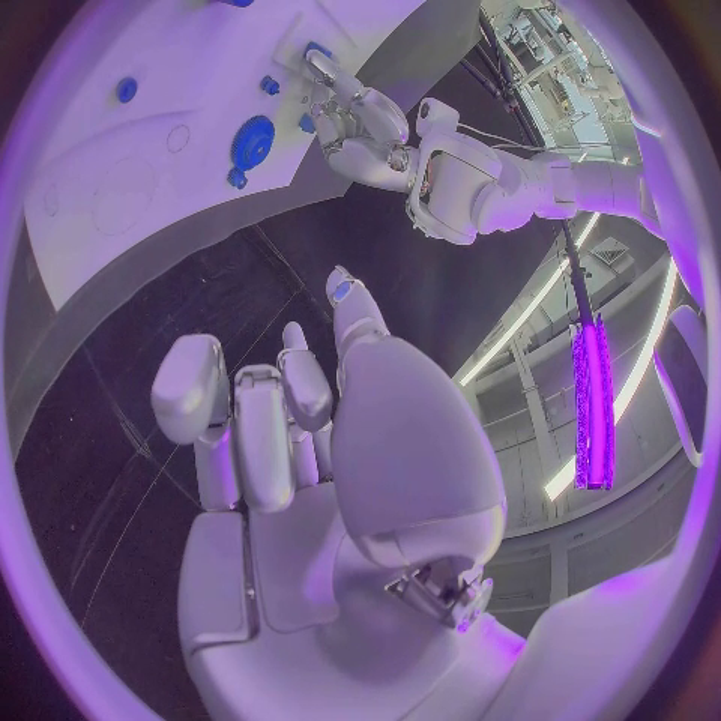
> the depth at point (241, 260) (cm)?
70.1
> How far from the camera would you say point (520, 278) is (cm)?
100.1
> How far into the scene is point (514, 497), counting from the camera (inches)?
73.4
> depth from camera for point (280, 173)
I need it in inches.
11.0
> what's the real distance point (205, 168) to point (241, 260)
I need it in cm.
64.3
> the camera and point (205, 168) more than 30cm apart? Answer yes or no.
No
